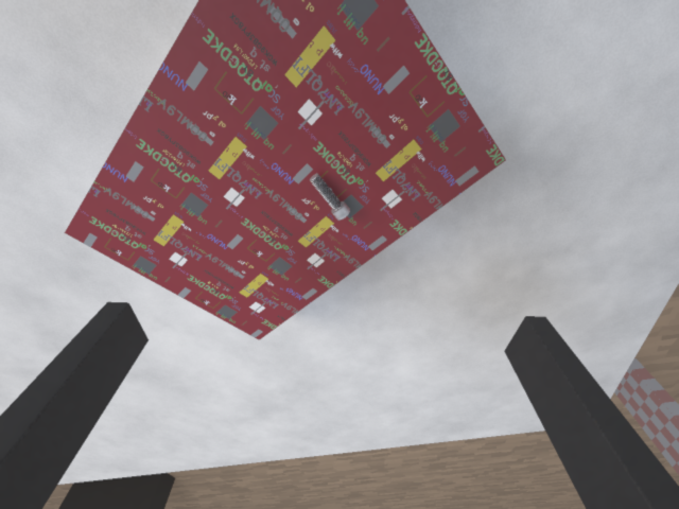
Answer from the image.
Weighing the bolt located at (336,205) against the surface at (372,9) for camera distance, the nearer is the surface at (372,9).
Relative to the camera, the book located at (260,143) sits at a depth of 12.5 centimeters.
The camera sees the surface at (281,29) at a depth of 10.2 centimeters.
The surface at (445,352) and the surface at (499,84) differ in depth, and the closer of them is the surface at (499,84).
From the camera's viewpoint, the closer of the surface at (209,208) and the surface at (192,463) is the surface at (209,208).
